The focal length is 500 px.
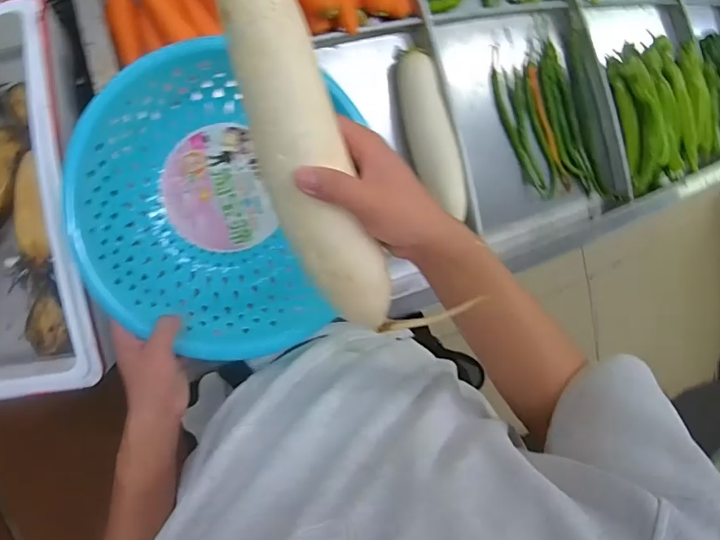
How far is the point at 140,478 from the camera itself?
40.6 centimetres

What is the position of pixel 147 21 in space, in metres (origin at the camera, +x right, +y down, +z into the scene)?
(-0.291, -0.359, 0.606)

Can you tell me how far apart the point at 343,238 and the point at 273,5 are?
165 mm

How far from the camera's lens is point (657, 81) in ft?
2.75

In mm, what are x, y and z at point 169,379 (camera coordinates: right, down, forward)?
(-169, 102, 424)

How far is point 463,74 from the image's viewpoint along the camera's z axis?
2.628 ft

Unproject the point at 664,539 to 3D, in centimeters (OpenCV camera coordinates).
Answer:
(16.5, 13.6, 19.3)

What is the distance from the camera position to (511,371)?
1.341 feet

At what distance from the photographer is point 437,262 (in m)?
0.38

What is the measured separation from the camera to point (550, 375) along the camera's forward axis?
39.4 centimetres

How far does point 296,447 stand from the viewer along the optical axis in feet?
1.17

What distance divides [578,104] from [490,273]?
2.313ft

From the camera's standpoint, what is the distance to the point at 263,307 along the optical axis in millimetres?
544

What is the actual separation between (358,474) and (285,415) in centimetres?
10.6

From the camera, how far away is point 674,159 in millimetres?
887
